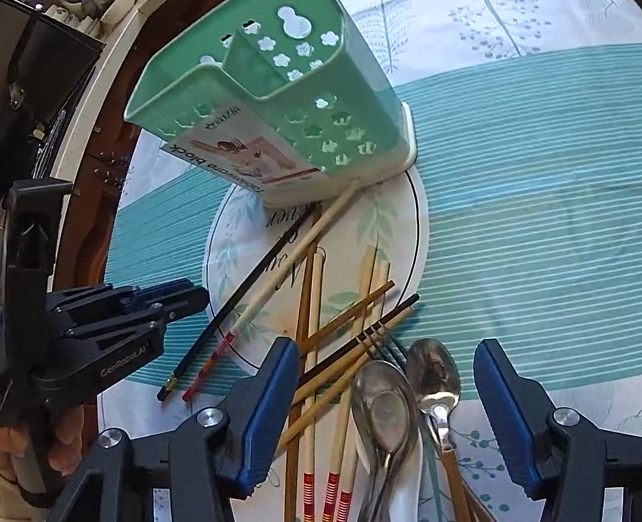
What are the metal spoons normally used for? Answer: Eating or stirring food
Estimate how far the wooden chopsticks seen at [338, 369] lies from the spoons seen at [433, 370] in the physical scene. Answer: Just about 6.2 cm.
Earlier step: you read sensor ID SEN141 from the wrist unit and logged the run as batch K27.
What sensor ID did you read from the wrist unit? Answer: SEN141
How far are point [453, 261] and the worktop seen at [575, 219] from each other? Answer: Close to 7.6 cm.
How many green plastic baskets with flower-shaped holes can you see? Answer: There is one green plastic basket.
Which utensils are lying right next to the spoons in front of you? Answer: The chopsticks
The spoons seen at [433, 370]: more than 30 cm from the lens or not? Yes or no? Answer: No.
